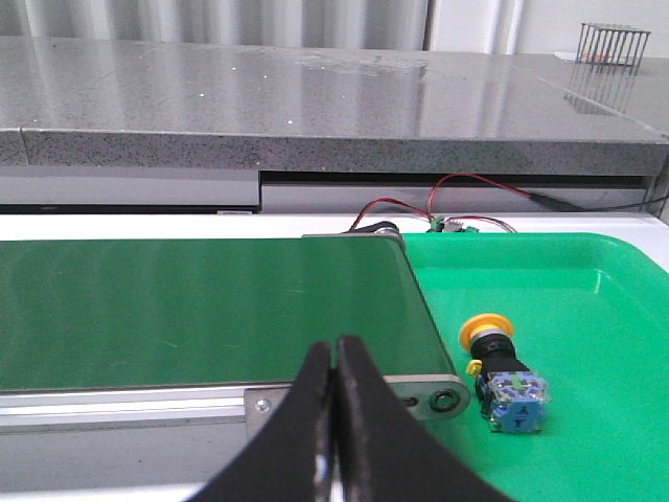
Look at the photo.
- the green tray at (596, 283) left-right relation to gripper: Right
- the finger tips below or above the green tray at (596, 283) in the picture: Below
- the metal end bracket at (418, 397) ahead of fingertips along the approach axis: 122 millimeters
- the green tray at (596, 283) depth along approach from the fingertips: 331 millimeters
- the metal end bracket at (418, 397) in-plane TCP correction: Right: 41 millimeters and down: 98 millimeters
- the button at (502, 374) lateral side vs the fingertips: Right
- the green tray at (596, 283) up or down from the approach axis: Down
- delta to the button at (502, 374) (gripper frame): Right: 102 millimeters, down: 122 millimeters and forward: 175 millimeters
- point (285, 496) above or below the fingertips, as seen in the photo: Below
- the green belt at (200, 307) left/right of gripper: Left
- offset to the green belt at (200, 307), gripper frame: Left: 83 millimeters, down: 77 millimeters and forward: 178 millimeters
